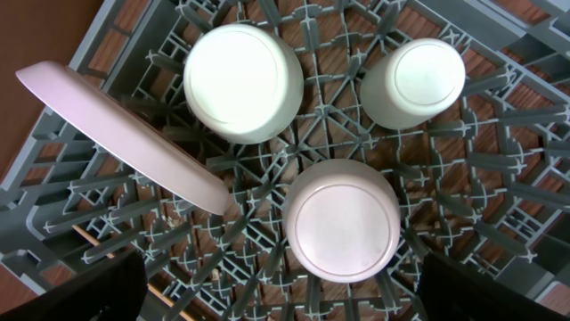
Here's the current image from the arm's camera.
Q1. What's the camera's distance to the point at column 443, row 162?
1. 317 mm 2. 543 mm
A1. 1.

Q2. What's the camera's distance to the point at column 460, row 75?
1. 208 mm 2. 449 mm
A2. 1.

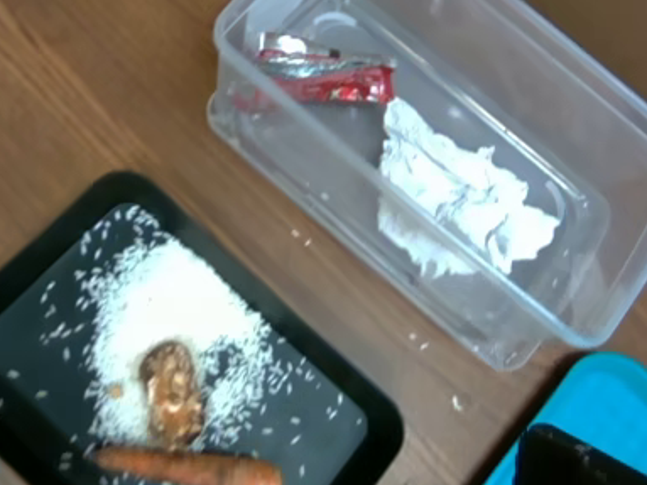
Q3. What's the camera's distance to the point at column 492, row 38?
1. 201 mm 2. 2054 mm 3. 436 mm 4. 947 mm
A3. 3.

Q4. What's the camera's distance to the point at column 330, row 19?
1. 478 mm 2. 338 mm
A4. 1.

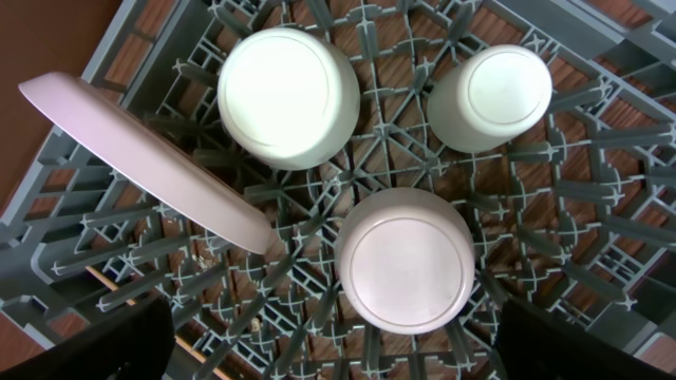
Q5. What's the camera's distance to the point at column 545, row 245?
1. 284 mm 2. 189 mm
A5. 1.

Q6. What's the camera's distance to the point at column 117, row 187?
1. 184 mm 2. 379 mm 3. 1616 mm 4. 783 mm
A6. 2.

